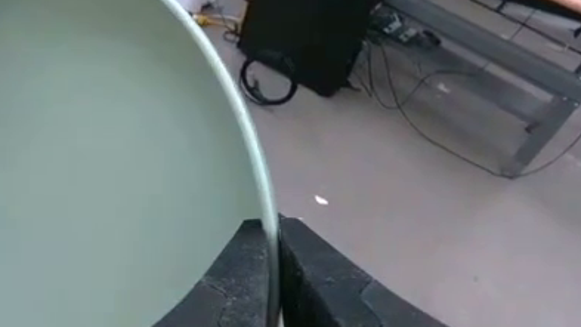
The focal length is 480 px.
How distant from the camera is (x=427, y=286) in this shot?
1877 mm

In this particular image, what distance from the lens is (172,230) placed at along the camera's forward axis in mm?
140

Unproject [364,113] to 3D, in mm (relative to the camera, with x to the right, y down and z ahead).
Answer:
(383, -269, 2629)

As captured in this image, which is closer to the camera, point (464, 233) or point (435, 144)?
point (464, 233)

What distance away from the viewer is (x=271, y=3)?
7.695ft

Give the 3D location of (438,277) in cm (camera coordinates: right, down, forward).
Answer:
(55.7, 43.5, 192.7)

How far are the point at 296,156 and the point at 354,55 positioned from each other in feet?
2.048

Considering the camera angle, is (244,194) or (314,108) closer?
(244,194)

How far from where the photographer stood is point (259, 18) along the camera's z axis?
2413 mm

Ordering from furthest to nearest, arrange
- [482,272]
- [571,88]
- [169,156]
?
[571,88], [482,272], [169,156]

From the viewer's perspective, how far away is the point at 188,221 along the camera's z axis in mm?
137

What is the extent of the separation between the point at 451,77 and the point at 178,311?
3.404 meters

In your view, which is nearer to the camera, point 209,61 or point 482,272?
point 209,61

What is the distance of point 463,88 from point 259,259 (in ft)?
10.880

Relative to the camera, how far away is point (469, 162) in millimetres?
2599

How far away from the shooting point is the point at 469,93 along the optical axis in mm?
3159

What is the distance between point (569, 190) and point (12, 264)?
2964mm

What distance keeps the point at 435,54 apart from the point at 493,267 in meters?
1.674

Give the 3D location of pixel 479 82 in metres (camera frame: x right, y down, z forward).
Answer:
(1.195, -0.522, 3.229)

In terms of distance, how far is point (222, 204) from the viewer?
0.129 meters

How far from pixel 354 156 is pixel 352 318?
89.21 inches

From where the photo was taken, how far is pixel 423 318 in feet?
0.219

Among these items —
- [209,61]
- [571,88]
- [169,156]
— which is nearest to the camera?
[209,61]
